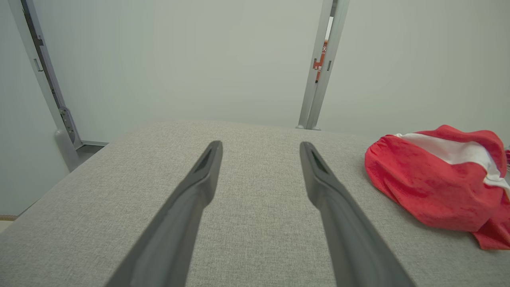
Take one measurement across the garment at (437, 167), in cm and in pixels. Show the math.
Actual size ≈ 13.1 cm
Edge pixels: (437, 128), (437, 227)
Apparent size = 227 - 128 = 99 px
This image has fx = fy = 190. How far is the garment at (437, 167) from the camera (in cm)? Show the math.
Distance from the camera = focal length · actual size / apparent size = 190 · 13.1 / 99 = 25.1 cm
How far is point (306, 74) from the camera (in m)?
0.711
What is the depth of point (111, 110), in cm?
79.1
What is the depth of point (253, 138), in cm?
40.8
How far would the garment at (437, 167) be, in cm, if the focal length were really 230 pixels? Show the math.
Distance from the camera = focal length · actual size / apparent size = 230 · 13.1 / 99 = 30.4 cm
